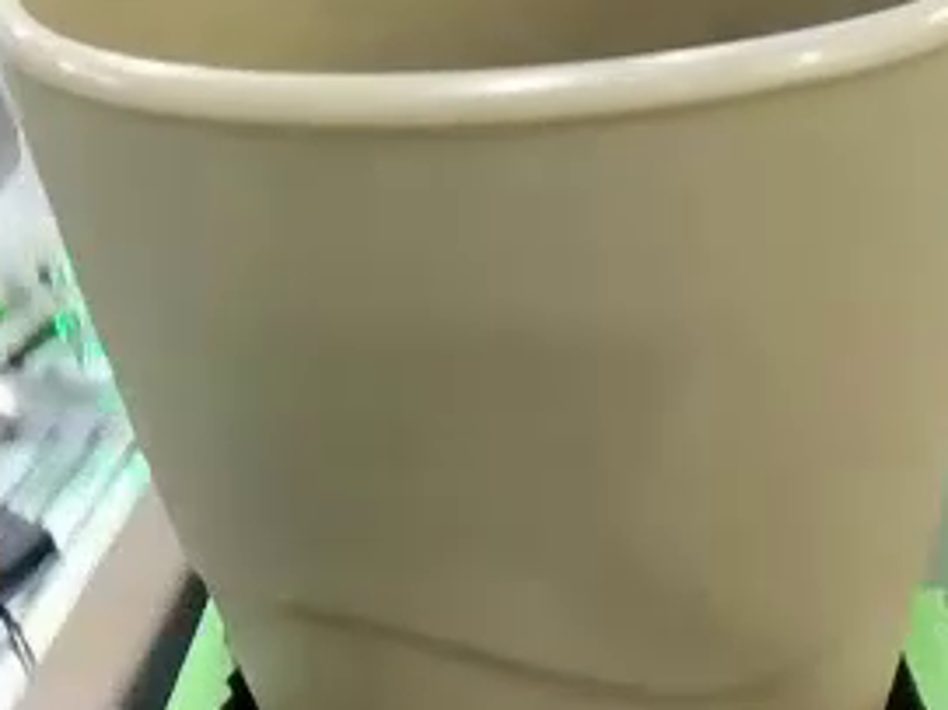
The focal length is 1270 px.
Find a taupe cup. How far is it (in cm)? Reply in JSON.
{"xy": [529, 166], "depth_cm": 6.3}
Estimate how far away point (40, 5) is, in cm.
8.9
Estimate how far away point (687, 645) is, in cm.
8.8
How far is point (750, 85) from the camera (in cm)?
6.2
